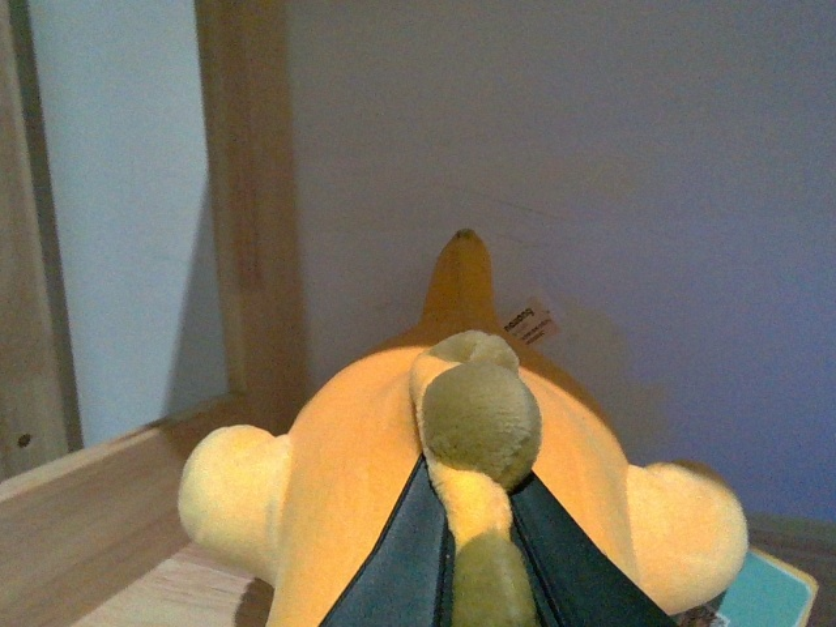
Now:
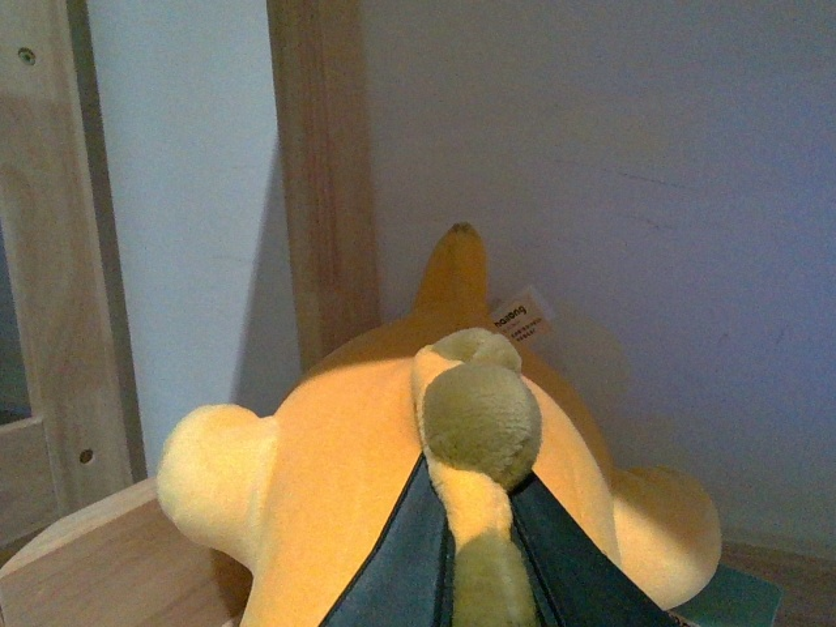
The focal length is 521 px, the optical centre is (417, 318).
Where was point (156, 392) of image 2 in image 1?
[94, 380]
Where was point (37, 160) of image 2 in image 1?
out of view
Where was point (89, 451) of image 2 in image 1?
[27, 435]
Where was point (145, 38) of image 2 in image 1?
[85, 50]
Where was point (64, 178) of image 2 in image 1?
[4, 178]
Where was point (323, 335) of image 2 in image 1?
[244, 327]
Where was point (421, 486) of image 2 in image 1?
on the gripper
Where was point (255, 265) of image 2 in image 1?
[189, 264]
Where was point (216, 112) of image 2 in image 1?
[153, 124]
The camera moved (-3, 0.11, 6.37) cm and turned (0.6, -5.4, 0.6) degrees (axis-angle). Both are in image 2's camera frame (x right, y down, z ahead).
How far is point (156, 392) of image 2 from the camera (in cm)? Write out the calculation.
Match in image 1: (94, 380)
Lens distortion: small
Corrected for the turn = (94, 380) rotated by (-0.6, 5.4, -0.6) degrees = (159, 385)
Parallax in y = 385 - 392 = -7 px, too small to triangulate
Depth by eye ≈ 52.8 cm
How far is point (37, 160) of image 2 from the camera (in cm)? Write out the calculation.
Match in image 1: out of view, so can't triangulate
Depth by eye ≈ 43.4 cm
